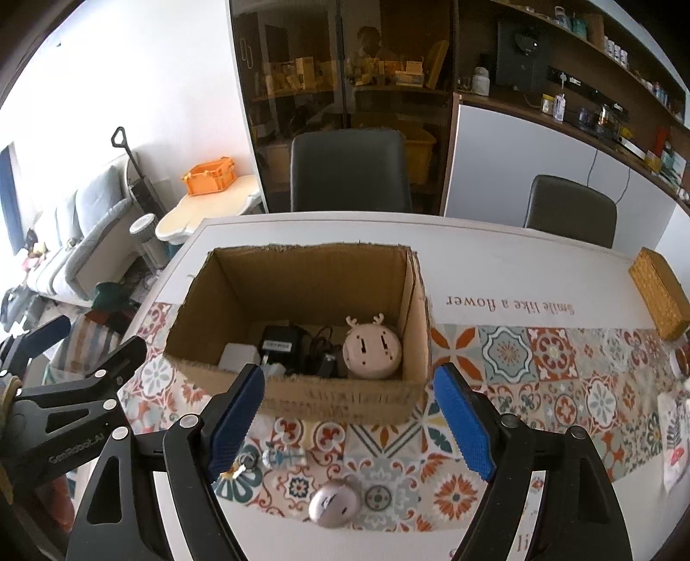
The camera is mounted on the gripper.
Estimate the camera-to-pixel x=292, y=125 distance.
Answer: 98.6cm
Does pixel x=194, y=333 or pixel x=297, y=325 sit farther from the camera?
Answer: pixel x=297, y=325
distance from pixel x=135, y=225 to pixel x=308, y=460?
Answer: 160.8cm
